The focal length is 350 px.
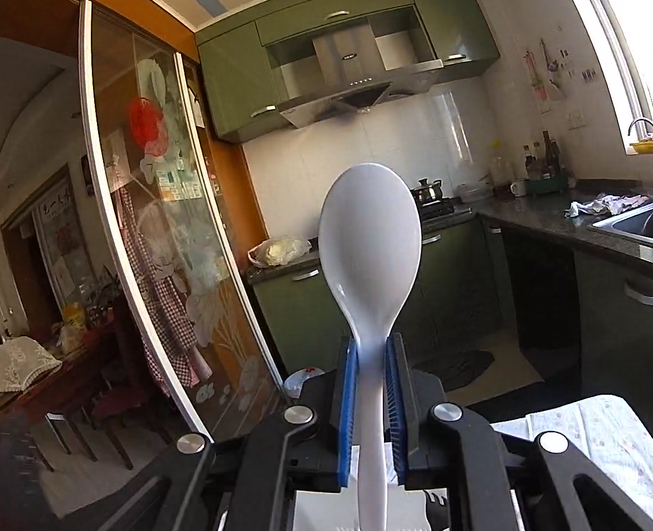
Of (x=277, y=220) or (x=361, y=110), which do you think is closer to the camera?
(x=361, y=110)

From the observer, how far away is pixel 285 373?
2.004 metres

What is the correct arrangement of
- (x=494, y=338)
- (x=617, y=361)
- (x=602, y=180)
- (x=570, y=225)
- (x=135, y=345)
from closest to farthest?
(x=617, y=361) < (x=570, y=225) < (x=602, y=180) < (x=135, y=345) < (x=494, y=338)

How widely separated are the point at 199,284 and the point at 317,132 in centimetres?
133.4

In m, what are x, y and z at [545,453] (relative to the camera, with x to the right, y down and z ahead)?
(0.045, 0.041, 0.055)

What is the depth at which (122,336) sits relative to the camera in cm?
148.1

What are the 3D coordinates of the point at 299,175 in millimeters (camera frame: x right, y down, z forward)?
(-193, -606, 2292)

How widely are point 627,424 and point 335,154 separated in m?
2.203

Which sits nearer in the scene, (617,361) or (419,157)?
(617,361)

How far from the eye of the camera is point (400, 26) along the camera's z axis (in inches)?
73.77

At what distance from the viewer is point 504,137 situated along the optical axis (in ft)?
6.558

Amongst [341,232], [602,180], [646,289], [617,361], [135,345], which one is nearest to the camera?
[341,232]

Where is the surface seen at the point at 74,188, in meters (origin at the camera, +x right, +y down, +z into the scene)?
(-2.406, -0.706, 2.571)

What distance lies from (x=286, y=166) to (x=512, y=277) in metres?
1.603

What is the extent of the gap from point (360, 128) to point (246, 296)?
130.4 cm

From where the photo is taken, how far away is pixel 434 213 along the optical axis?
1874 millimetres

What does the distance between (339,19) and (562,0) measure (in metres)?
1.247

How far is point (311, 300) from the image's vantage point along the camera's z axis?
186.6 cm

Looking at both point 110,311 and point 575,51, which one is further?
point 110,311

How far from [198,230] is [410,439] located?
63.99 inches

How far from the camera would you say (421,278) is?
5.817 feet

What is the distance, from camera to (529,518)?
51mm

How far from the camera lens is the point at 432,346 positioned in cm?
186.7
